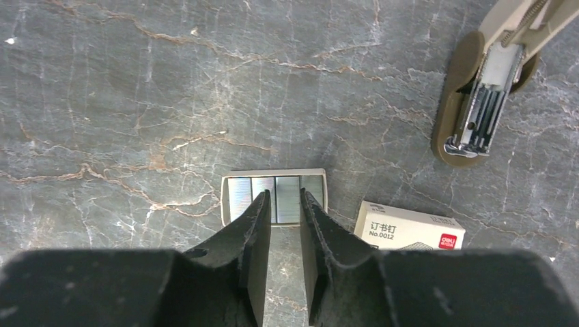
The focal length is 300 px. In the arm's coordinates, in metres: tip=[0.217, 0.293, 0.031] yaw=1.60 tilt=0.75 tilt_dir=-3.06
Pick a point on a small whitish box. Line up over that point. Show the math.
Small whitish box: at (394, 228)
Spot straight below the gripper: (286, 191)
Gap right in the picture ≈ 0.059 m
Gap up in the picture ≈ -0.018 m
Picture right, in the arm's axes = (cos(yaw), sin(yaw)) = (cos(1.60), sin(1.60)) = (-0.029, 1.000)
Picture up, in the arm's axes = (-sin(yaw), cos(yaw)) = (-1.000, -0.029)
Move = gap right × picture right + gap up × picture up = 0.059 × (-0.029, 1.000) + (-0.018) × (-1.000, -0.029) = (0.016, 0.060) m
Goal = tip + move = (0.217, 0.293) + (0.016, 0.060) = (0.233, 0.353) m
Length of the move = √(0.016² + 0.060²) = 0.062 m
Lined up before the move (within 0.02 m)? 0.062 ≥ 0.02, so no
